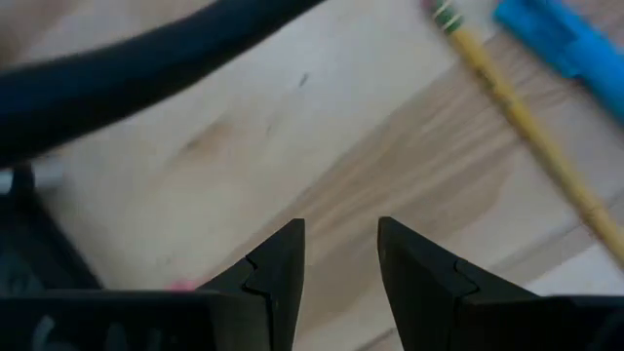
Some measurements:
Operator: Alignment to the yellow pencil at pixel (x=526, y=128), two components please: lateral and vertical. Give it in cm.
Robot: right by 9 centimetres, then up by 3 centimetres
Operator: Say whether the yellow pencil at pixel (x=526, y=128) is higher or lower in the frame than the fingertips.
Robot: higher
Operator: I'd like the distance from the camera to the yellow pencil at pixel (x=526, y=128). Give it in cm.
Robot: 14 centimetres
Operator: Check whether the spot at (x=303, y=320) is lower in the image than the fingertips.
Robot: yes
